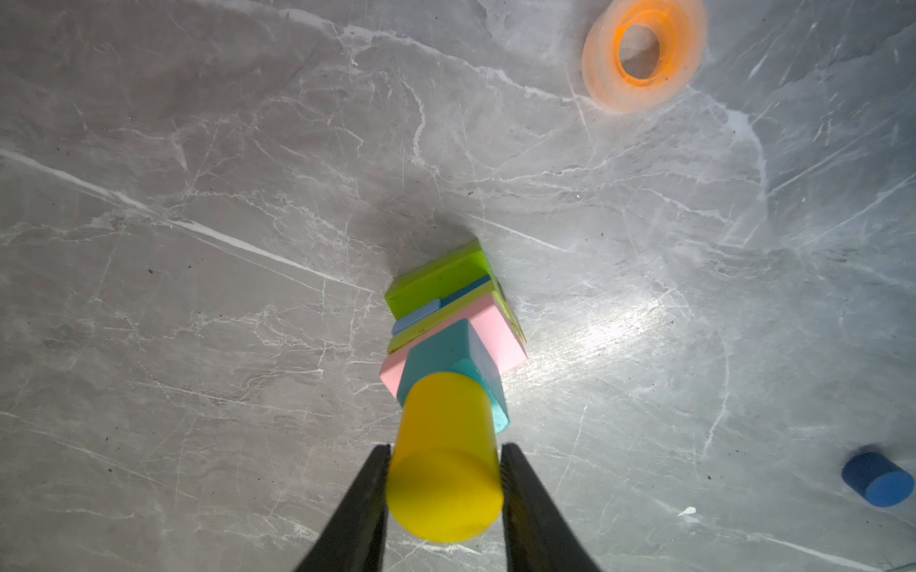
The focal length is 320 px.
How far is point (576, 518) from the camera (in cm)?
25.9
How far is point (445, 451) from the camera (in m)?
0.08
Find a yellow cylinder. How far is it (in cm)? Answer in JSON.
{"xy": [443, 489], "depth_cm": 8.1}
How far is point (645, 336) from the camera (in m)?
0.21
